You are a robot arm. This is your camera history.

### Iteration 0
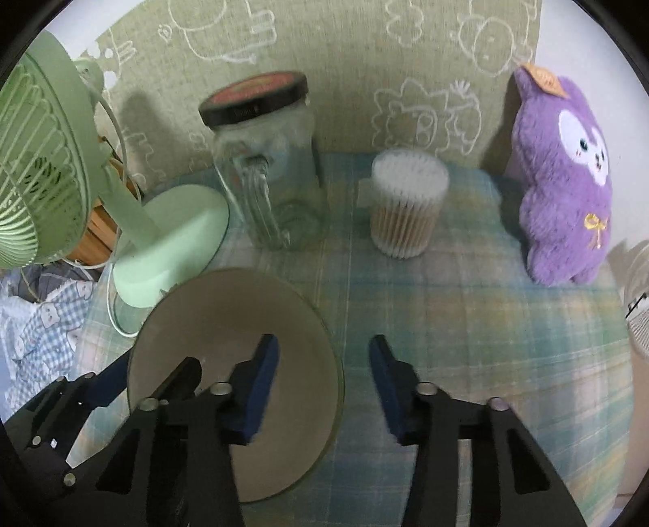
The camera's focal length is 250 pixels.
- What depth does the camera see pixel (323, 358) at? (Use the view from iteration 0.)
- 0.106 m
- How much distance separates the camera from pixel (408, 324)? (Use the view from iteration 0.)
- 0.176 m

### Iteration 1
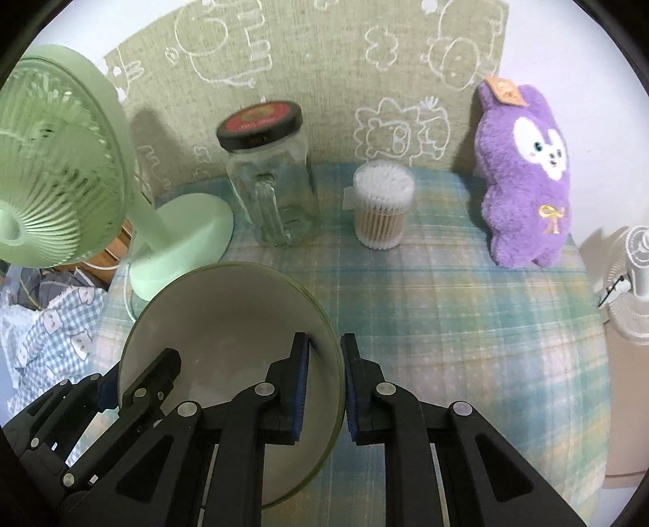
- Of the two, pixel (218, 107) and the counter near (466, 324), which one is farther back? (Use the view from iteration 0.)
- the counter near (466, 324)
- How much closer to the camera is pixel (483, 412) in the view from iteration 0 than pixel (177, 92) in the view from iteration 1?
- 0.147 m

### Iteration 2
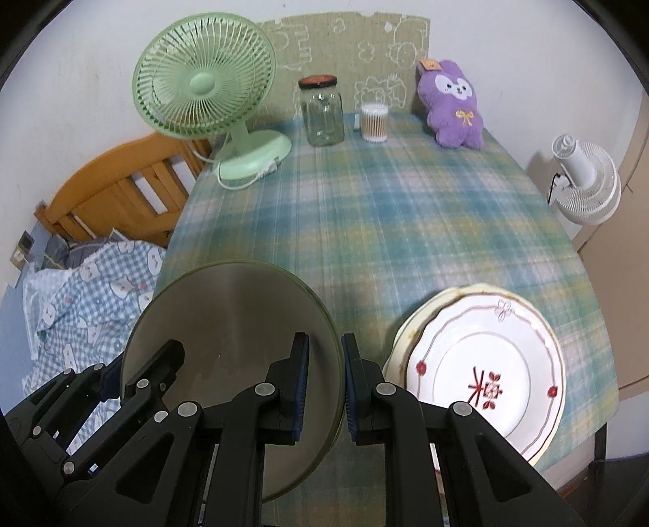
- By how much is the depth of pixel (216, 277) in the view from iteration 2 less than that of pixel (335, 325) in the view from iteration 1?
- 0.086 m
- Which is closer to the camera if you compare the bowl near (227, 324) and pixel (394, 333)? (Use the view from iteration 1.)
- the bowl near (227, 324)
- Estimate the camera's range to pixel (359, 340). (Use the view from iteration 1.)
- 0.211 m
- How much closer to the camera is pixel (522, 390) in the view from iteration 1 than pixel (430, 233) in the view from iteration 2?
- 0.150 m
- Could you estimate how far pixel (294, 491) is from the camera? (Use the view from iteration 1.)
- 0.069 m
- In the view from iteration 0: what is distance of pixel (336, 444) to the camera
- 0.140 m
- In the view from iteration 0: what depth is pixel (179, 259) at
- 0.214 m
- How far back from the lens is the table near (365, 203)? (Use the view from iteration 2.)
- 0.353 m
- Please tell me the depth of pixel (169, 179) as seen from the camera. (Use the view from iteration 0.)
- 0.315 m
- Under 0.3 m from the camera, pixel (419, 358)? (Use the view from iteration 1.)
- yes
